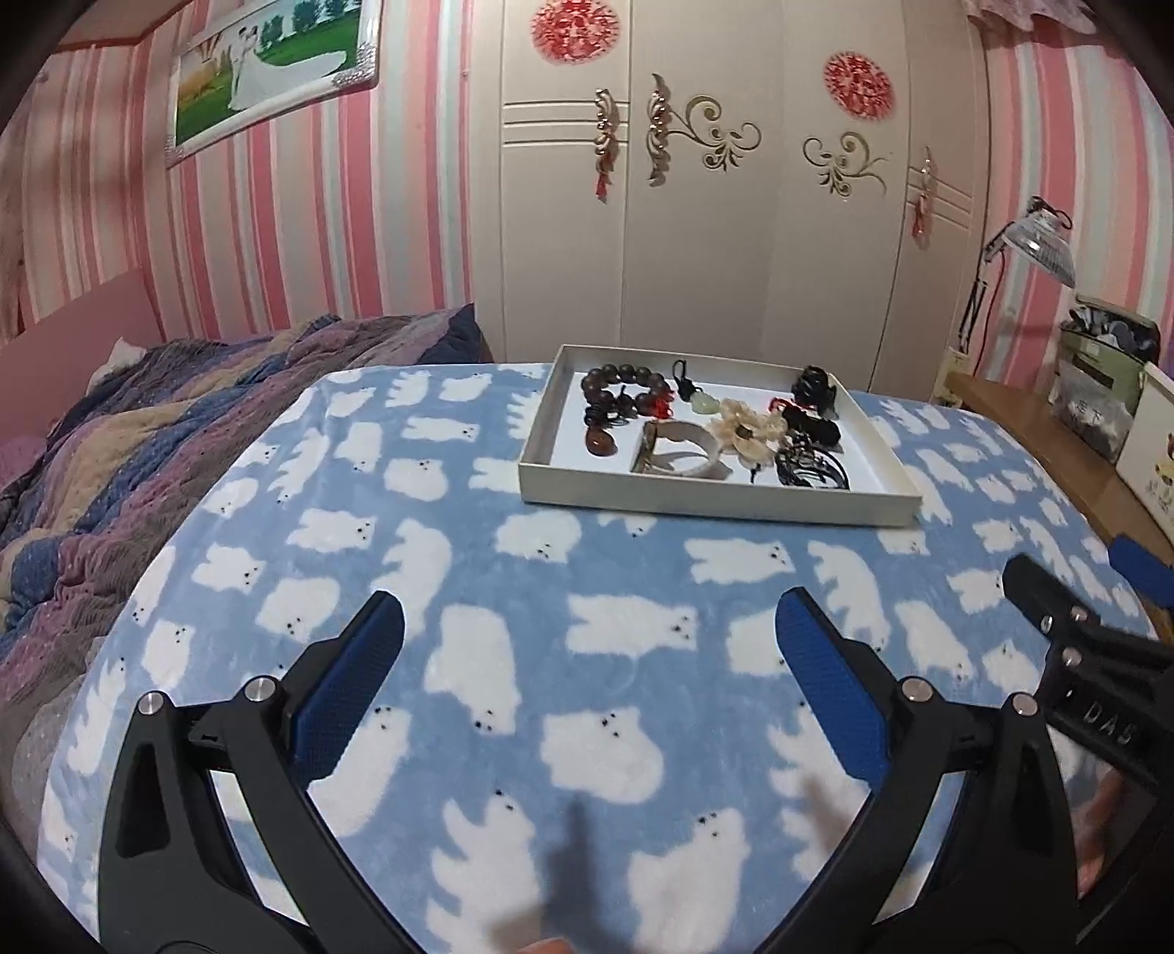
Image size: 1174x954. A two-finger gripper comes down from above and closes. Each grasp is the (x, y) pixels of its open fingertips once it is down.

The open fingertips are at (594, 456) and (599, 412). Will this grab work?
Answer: Yes

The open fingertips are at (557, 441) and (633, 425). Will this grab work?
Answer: No

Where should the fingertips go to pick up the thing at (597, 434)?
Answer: [[569, 422], [622, 425]]

